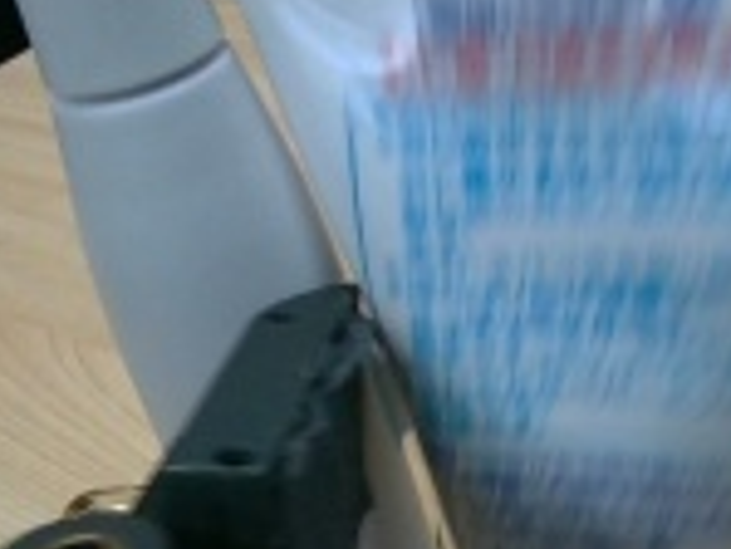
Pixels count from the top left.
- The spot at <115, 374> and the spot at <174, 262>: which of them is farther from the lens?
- the spot at <115, 374>
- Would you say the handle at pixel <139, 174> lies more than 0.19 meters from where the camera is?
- no
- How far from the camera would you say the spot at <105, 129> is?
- 0.108 meters
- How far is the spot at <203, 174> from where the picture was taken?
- 0.102 meters
